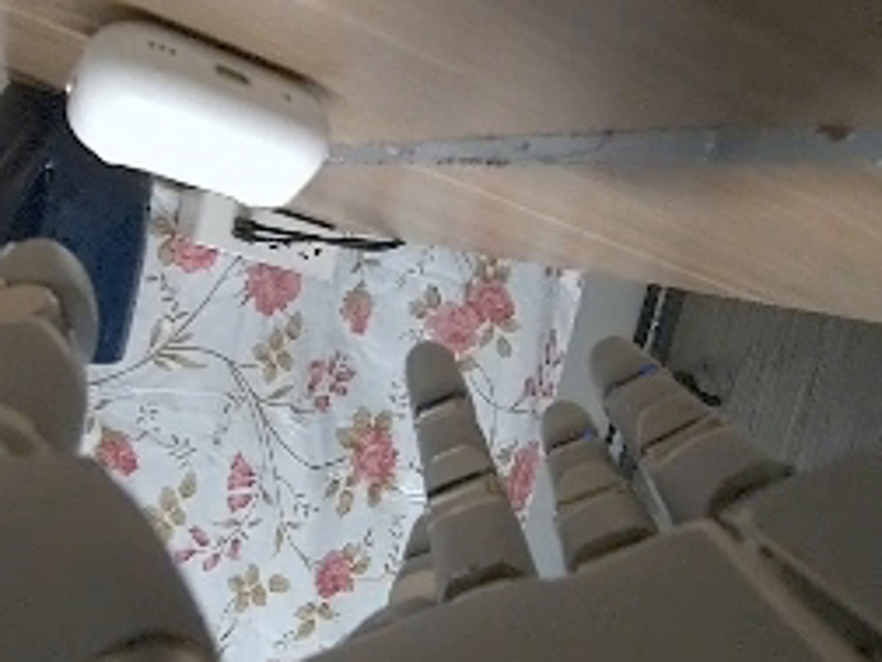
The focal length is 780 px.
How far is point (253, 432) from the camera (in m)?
0.796
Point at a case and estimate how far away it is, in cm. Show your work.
Location: (194, 106)
Opposite edges: (76, 72), (328, 156)
Size in pixels = sqrt((328 - 76)**2 + (156 - 72)**2) = 266 px
Physical size ~ 5.8 cm
Depth = focal length * physical size / size in pixels = 780 * 5.8 / 266 = 17.0 cm
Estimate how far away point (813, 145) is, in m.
0.127
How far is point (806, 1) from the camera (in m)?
0.084
